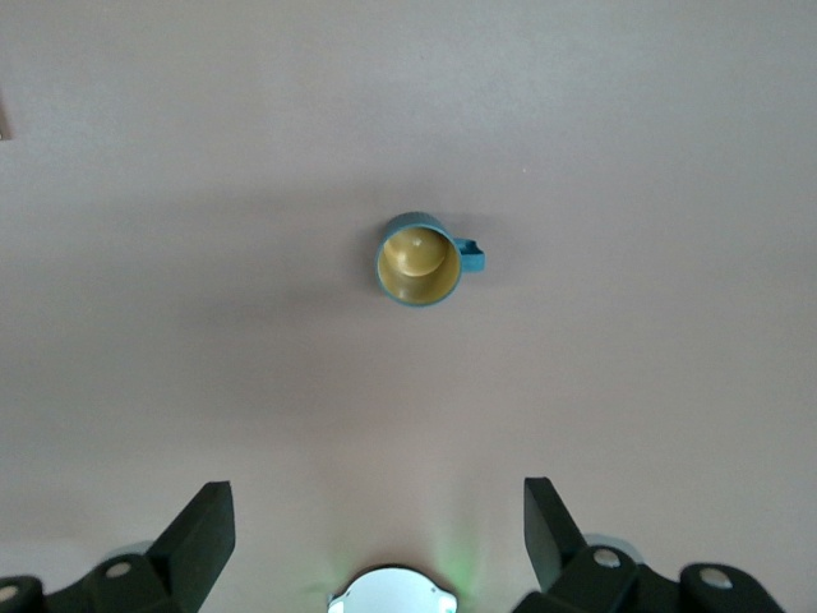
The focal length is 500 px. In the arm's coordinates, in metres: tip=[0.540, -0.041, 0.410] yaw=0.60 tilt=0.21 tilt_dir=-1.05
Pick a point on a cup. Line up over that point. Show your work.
Cup: pixel (421, 262)
Where the gripper would land: (403, 245)
Error right in the picture ≈ 0.020 m
Error up in the picture ≈ -0.020 m
Picture right, in the arm's axes = (cos(yaw), sin(yaw)) = (cos(0.60), sin(0.60)) = (0.825, 0.565)
Picture up, in the arm's axes = (-sin(yaw), cos(yaw)) = (-0.565, 0.825)
Move = error right × picture right + error up × picture up = 0.020 × (0.825, 0.565) + (-0.020) × (-0.565, 0.825) = (0.028, -0.005) m
New position = tip + move = (0.540, -0.041) + (0.028, -0.005) = (0.568, -0.046) m
Length of the move = √(0.028² + (-0.005)²) = 0.028 m
Lined up to begin with (within 0.02 m)? 0.028 ≥ 0.02, so no
